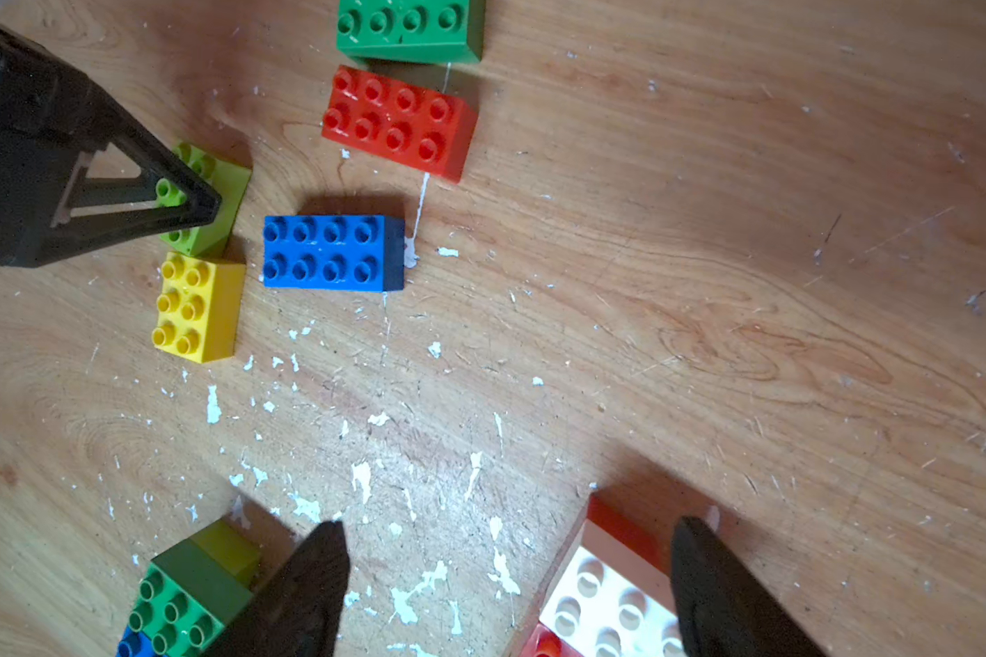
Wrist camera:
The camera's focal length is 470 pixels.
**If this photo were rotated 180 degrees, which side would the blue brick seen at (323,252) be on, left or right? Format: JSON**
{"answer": "right"}

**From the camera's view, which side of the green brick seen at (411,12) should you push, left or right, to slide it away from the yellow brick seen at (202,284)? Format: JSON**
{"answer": "left"}

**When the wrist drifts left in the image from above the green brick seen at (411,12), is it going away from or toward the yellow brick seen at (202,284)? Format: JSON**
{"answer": "toward"}

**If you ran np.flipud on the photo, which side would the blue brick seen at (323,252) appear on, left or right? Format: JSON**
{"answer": "left"}

